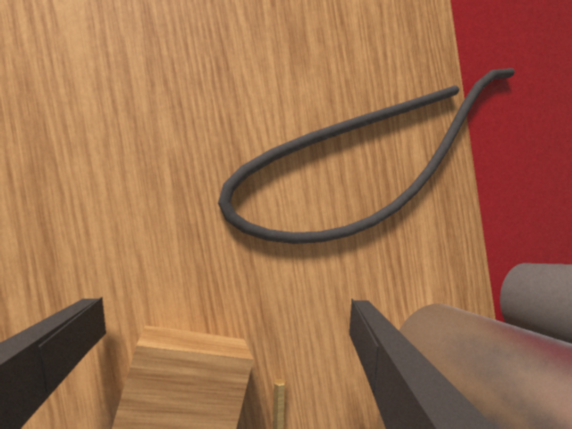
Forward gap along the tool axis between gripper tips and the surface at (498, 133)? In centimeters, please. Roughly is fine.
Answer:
10 centimeters forward.
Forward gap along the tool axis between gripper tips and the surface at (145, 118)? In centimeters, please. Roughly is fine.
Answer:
3 centimeters forward.
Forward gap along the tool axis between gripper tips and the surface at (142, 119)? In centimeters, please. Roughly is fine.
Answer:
3 centimeters forward.
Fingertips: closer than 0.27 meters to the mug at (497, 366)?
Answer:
Yes.
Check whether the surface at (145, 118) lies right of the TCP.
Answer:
No.
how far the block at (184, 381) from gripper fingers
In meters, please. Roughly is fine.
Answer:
Around 0.03 meters, I'd say.
